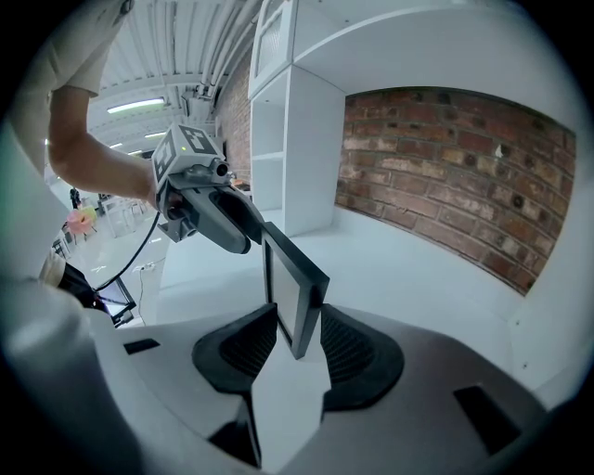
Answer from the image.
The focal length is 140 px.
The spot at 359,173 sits 20.4 in from the camera.
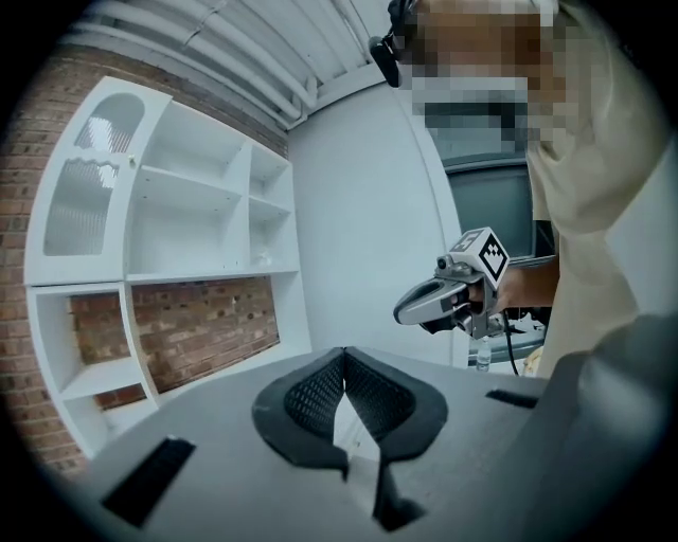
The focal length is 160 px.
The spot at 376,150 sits 38.7 in from the camera.
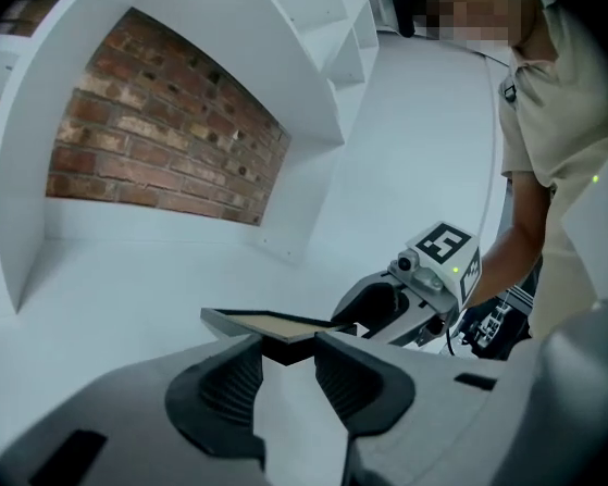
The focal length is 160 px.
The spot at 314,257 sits 26.1 in from the camera.
